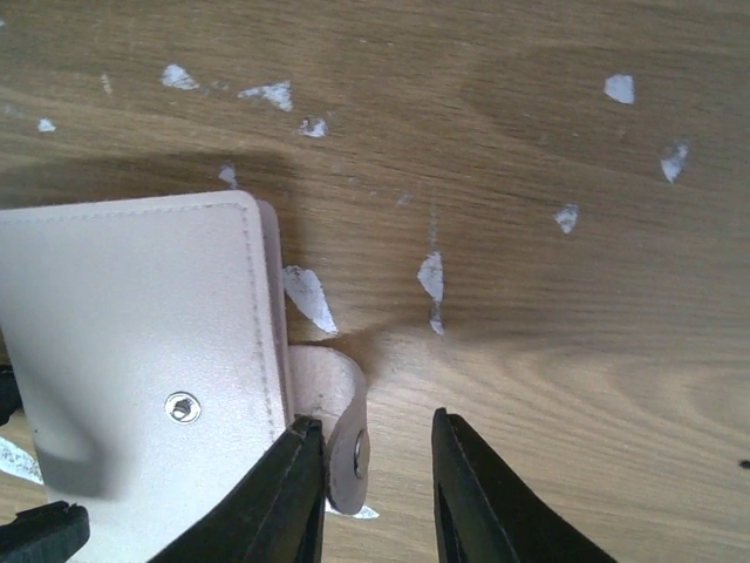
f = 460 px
Work out where to send the fingers, relative to themselves, to reach the card holder at pixel <159, 375>. Give it in inches. No need to be exact. -> left: 2 inches, then up: 0 inches, then forward: 1 inch
